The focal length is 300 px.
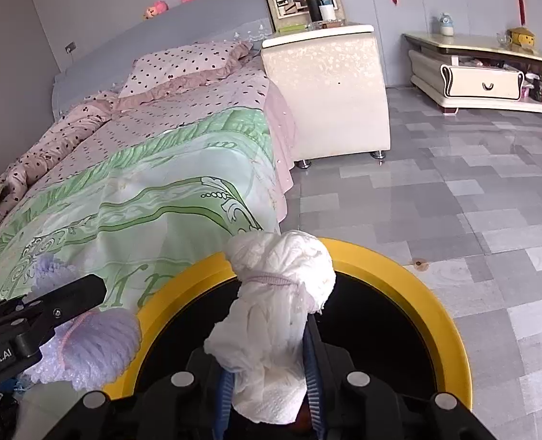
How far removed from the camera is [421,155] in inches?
48.20

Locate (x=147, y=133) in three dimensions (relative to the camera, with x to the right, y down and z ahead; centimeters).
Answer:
(-43.6, -31.6, 95.1)

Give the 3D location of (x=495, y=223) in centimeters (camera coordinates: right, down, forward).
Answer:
(78.2, -1.0, 80.8)

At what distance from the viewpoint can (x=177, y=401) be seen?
0.063m

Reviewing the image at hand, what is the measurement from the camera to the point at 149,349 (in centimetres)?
22.4

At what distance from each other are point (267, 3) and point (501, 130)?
5.386 feet

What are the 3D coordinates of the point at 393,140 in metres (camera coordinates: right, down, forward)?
(0.627, -0.422, 1.387)

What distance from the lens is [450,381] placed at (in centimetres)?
14.1

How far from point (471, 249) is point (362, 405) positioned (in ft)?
3.031

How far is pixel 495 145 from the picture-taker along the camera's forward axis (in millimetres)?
1164

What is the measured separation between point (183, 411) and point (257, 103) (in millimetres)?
861

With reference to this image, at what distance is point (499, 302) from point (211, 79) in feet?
5.076

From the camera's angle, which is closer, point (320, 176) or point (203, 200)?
point (203, 200)

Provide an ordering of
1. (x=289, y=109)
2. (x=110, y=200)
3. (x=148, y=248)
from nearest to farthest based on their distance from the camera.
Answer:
(x=148, y=248) → (x=110, y=200) → (x=289, y=109)

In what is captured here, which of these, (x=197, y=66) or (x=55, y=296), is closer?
(x=55, y=296)

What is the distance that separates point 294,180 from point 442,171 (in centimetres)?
65.7

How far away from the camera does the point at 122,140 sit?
1.065m

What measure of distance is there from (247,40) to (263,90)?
0.971 metres

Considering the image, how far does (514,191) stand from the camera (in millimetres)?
895

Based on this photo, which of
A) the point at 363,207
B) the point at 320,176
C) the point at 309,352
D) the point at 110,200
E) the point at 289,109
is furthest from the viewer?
the point at 320,176

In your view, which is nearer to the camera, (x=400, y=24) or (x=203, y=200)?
(x=203, y=200)

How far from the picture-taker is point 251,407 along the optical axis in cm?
9.9

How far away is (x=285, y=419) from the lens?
10.3 centimetres
